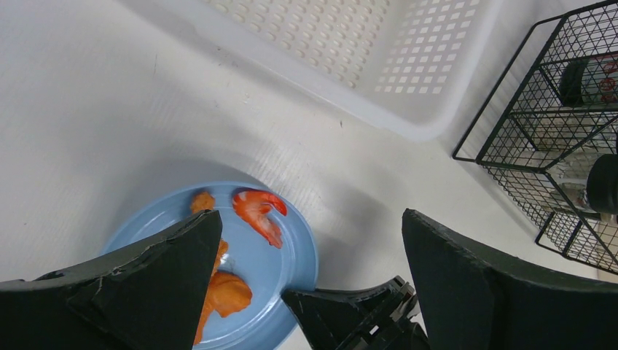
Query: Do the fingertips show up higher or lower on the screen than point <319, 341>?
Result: higher
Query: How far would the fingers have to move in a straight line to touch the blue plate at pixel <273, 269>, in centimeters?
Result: 20.3 cm
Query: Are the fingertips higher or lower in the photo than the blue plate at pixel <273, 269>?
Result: higher
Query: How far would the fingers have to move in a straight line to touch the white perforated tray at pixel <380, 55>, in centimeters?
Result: 25.1 cm
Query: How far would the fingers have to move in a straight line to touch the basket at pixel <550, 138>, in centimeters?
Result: 37.8 cm
